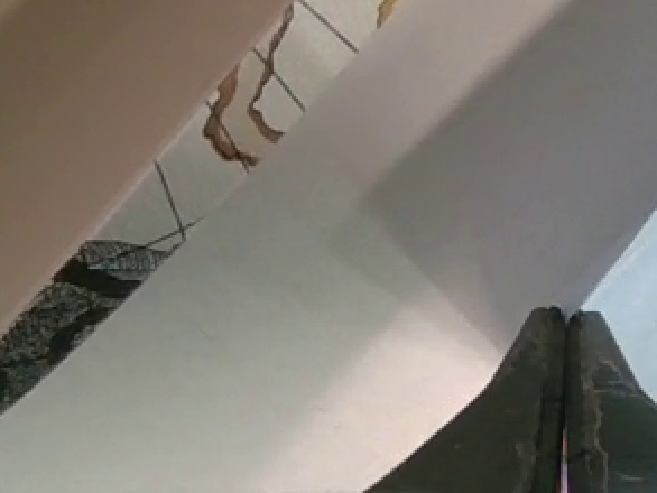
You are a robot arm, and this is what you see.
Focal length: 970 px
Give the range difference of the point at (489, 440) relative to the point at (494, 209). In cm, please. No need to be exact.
-9
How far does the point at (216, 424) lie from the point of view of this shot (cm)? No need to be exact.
18
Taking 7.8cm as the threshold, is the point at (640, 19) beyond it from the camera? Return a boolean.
True
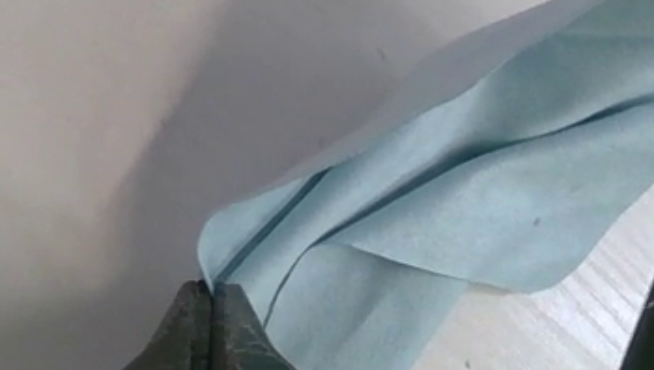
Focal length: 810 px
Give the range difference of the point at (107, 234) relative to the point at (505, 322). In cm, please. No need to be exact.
-5
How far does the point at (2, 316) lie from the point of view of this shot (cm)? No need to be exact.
13
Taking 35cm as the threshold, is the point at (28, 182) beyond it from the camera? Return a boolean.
False
